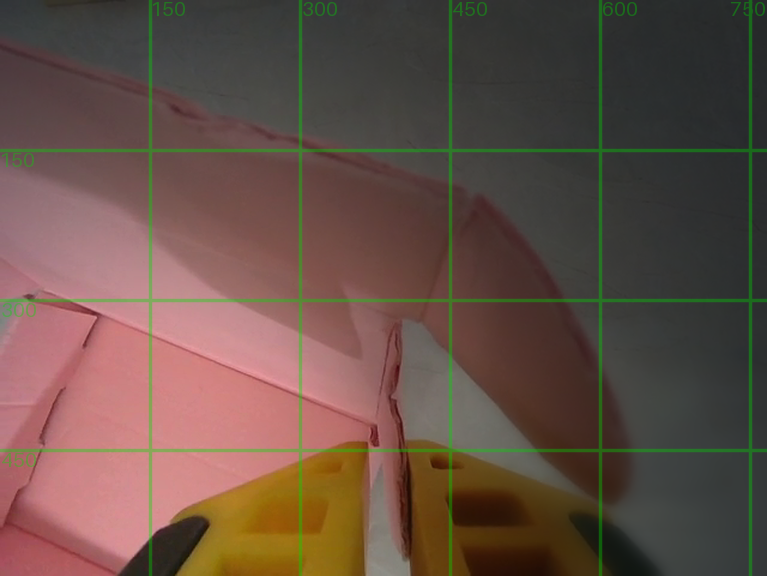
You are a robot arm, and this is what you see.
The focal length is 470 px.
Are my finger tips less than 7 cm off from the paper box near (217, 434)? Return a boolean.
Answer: false
